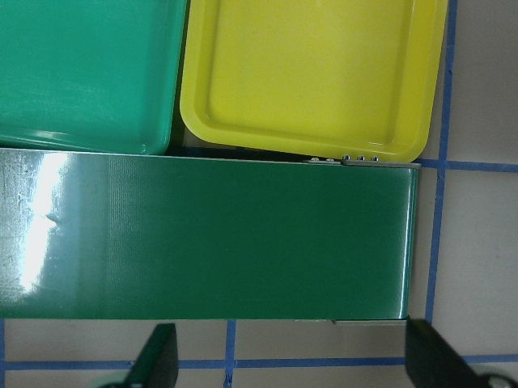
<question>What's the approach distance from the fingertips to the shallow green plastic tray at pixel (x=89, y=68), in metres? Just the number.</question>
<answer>0.242</answer>
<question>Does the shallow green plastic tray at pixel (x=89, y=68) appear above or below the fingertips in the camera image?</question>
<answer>above</answer>
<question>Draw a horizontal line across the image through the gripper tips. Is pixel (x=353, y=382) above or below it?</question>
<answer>below</answer>
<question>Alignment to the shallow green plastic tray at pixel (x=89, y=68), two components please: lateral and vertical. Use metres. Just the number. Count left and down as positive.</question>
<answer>+0.188, -0.161</answer>
